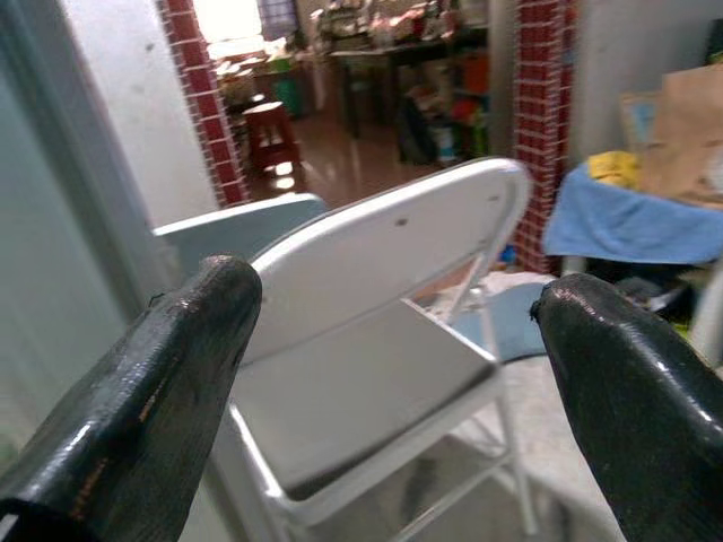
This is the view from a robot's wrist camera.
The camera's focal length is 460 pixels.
How far is the spot at pixel column 679, row 349 from me, looking through this camera? About 2.6 inches
Along the viewing direction, how far away is the spot at pixel column 346, row 259? About 17.5 inches
which one closer to camera, the spot at pixel column 633, row 350 or the spot at pixel column 496, row 364? The spot at pixel column 633, row 350
Less than 86 inches from the camera: is that where the spot at pixel column 214, row 130 is? Yes or no? Yes
Say the depth of the spot at pixel column 303, row 256. About 15.7 inches
